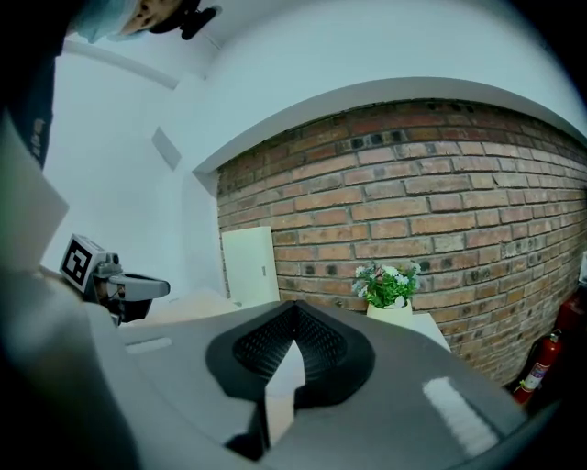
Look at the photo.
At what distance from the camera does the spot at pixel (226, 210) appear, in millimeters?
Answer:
Approx. 679 mm
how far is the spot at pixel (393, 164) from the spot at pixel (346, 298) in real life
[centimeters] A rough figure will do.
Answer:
Approx. 45 cm
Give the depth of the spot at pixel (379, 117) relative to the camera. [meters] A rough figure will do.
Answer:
Approx. 0.35 m
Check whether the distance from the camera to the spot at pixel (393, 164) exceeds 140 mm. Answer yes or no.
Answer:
Yes
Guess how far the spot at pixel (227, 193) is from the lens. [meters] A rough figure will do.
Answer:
Approx. 0.67 m
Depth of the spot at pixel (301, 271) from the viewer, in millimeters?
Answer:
Approx. 489 mm
